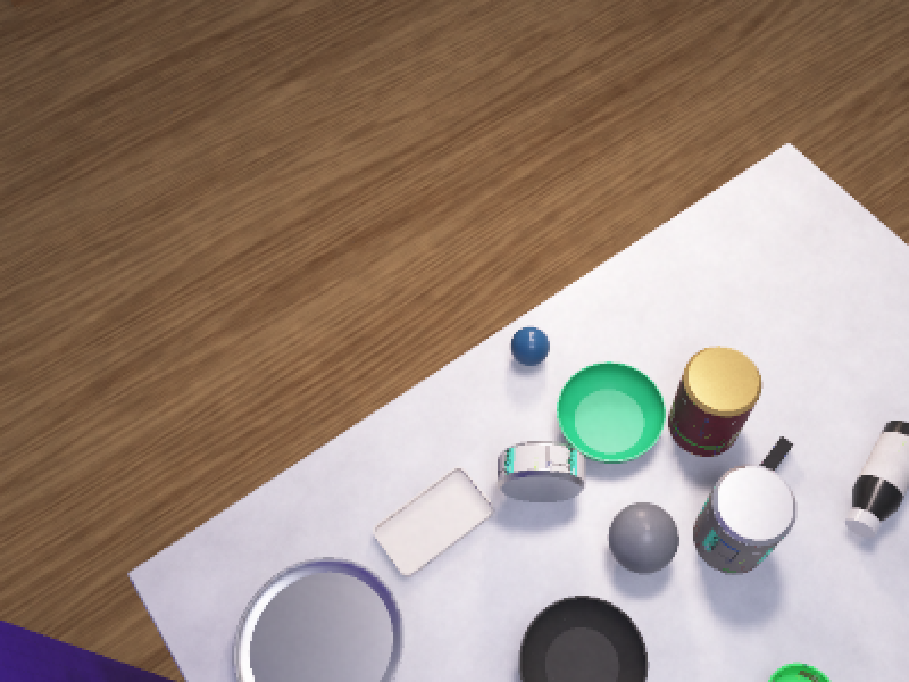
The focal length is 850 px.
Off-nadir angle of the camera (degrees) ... 29°
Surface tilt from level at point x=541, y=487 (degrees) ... 89°
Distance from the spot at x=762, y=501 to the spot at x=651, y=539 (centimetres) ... 10.6 centimetres
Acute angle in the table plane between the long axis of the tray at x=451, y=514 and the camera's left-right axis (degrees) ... 36°
